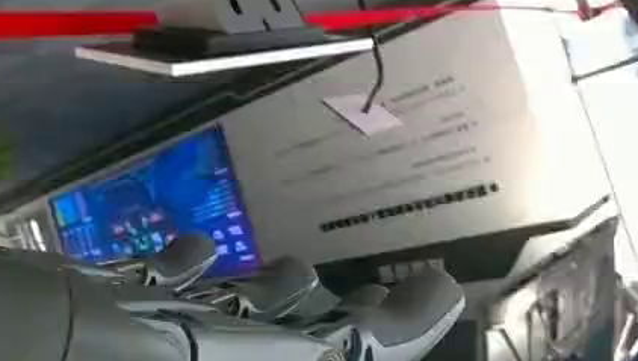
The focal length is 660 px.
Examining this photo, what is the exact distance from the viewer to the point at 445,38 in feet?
15.240

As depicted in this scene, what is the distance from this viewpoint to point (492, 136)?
459.4 cm

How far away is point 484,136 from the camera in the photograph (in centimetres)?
461.7

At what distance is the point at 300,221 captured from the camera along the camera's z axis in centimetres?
549.2

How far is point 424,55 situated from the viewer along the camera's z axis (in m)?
4.739

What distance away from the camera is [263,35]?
1.144 meters

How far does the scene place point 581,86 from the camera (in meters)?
4.795
